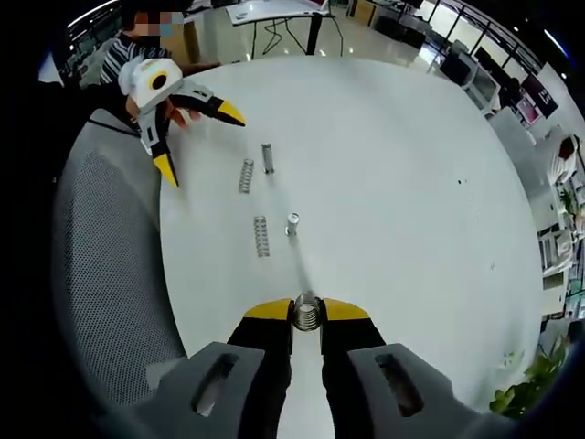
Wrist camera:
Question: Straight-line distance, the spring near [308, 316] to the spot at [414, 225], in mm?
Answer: Roughly 251 mm.

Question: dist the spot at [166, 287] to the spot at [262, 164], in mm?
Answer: About 252 mm.

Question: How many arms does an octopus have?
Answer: An octopus has eight arms.

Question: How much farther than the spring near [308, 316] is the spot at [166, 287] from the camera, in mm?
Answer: By about 127 mm.

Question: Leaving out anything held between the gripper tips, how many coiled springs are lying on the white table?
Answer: Two springs

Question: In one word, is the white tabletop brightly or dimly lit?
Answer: Brightly

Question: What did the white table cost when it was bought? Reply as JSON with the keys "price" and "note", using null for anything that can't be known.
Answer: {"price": null, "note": "The photo can't show what the table cost."}

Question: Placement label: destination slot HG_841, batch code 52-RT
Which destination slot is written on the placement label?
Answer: Slot HG_841

